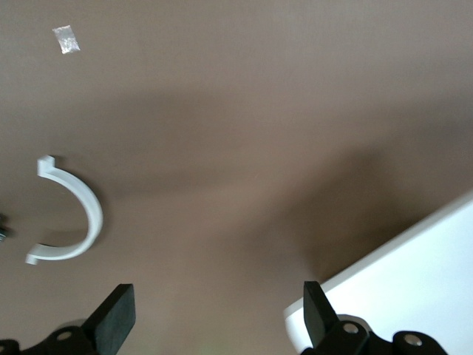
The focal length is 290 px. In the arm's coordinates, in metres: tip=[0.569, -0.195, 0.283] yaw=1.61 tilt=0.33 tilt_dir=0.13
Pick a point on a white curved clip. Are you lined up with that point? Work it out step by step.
White curved clip: pixel (46, 169)
Where the gripper would land: (224, 144)
Error right in the image ≈ -0.265 m
Error up in the image ≈ -0.027 m
Image right, in the arm's axes = (cos(yaw), sin(yaw)) = (cos(1.61), sin(1.61)) = (-0.039, 0.999)
Image up, in the arm's axes = (-sin(yaw), cos(yaw)) = (-0.999, -0.039)
Move = error right × image right + error up × image up = -0.265 × (-0.039, 0.999) + (-0.027) × (-0.999, -0.039) = (0.037, -0.264) m
New position = tip + move = (0.569, -0.195) + (0.037, -0.264) = (0.606, -0.459) m
Distance to move = √(0.037² + (-0.264)²) = 0.267 m
Lined up (within 0.02 m)? 0.267 ≥ 0.02, so no
